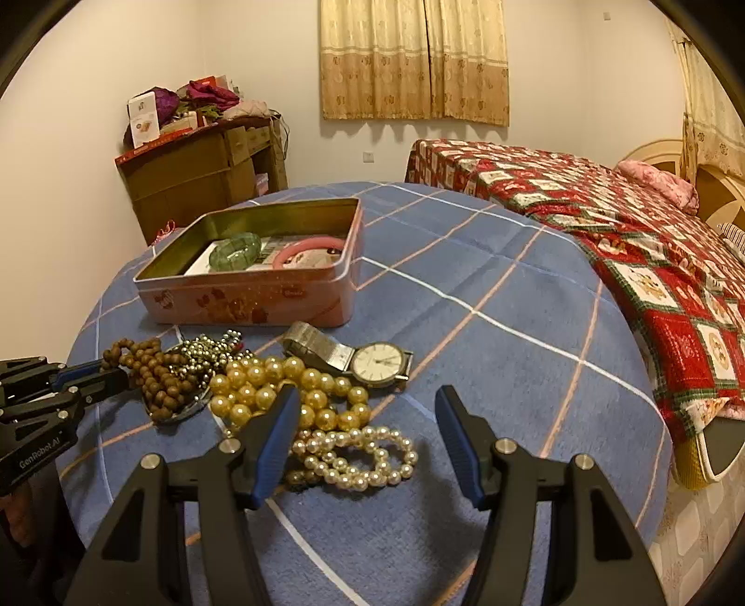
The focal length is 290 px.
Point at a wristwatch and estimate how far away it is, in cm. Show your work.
Pixel: (376, 365)
Opposite edges: (281, 341), (409, 372)
Size in pixels = sqrt((409 - 281)^2 + (372 - 341)^2) = 132 px
Real size ≈ 7.8 cm
Depth = focal length * real size / size in pixels = 290 * 7.8 / 132 = 17.1 cm
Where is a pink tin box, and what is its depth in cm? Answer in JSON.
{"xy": [177, 293], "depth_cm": 19.3}
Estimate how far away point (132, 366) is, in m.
0.142
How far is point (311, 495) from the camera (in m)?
0.112
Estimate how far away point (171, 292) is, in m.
0.193
